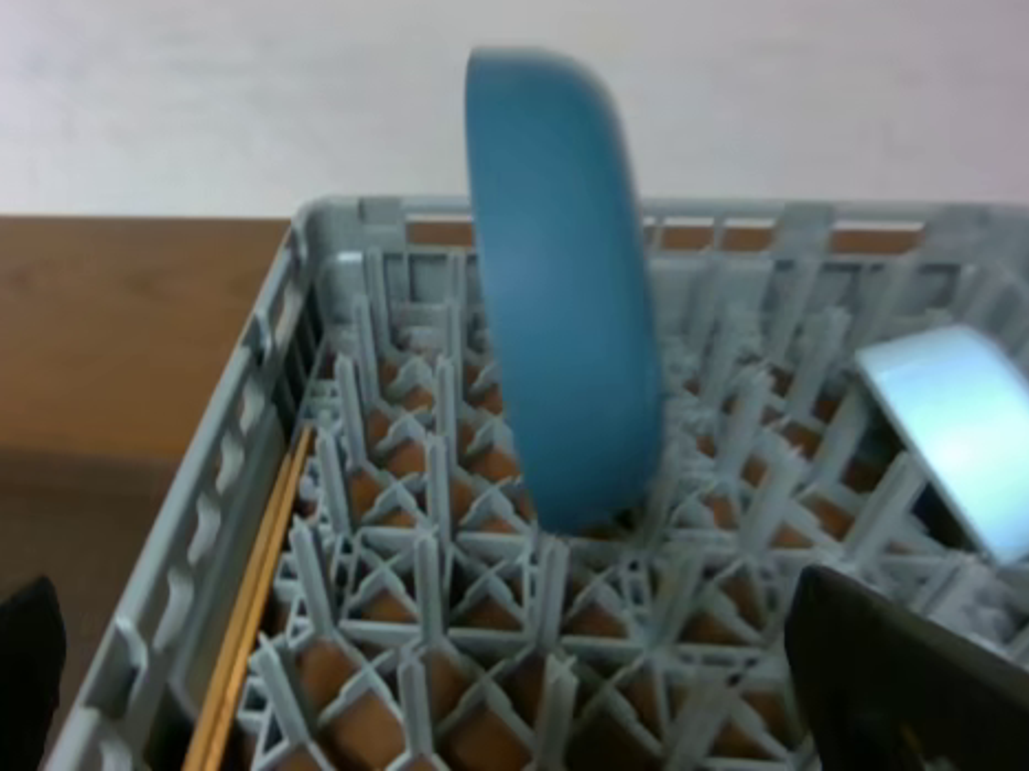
**Question:** Let's figure out how wide the blue plate is. A rough figure will do.
**Answer:** Approximately 5 cm.

**Question:** Please tell me the depth of the blue plate as seen from the camera. A rough figure will do.
**Answer:** Approximately 22 cm.

**Question:** how long is the blue plate
A rough figure will do.
**Answer:** Approximately 17 cm.

